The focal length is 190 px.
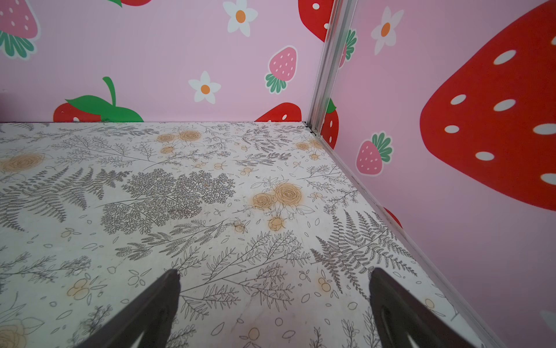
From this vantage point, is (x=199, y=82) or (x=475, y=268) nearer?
(x=475, y=268)

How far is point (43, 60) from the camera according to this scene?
32.5 centimetres

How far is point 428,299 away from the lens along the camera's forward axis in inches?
7.81

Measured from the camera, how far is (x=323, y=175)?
33.2 centimetres

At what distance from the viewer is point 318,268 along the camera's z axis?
0.207 metres

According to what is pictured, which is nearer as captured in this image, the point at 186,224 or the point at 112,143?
the point at 186,224

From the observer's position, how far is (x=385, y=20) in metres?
0.320

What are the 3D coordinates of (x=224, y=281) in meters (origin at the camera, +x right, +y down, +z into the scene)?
(-0.048, 0.099, 0.185)

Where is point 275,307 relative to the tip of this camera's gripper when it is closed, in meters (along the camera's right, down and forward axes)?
(0.001, 0.065, 0.081)

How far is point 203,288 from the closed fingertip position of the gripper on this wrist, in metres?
0.118

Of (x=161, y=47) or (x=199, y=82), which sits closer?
(x=161, y=47)

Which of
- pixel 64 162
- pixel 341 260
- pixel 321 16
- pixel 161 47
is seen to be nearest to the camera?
pixel 341 260

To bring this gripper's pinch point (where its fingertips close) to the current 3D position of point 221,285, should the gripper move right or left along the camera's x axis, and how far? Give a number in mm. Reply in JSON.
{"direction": "left", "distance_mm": 49}

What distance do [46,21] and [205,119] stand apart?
10.57 inches

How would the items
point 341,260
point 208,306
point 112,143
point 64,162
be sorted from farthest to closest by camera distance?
point 112,143 > point 64,162 > point 341,260 > point 208,306

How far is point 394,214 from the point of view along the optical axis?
32.9 centimetres

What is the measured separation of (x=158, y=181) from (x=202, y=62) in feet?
0.818

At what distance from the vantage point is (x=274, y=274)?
0.646 ft

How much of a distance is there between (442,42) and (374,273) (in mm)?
299

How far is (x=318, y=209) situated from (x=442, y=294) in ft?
0.494

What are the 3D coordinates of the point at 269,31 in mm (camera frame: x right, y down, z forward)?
(-12, -264, 395)

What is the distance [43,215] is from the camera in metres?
0.211

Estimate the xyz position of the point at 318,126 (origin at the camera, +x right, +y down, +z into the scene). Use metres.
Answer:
(0.118, -0.110, 0.521)

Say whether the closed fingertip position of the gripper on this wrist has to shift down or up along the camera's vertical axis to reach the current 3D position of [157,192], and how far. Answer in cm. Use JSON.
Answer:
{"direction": "up", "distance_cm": 2.3}

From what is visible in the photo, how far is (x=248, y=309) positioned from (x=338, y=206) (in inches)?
6.83

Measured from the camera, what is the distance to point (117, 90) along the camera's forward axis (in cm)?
37.7

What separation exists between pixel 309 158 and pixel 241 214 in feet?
0.586
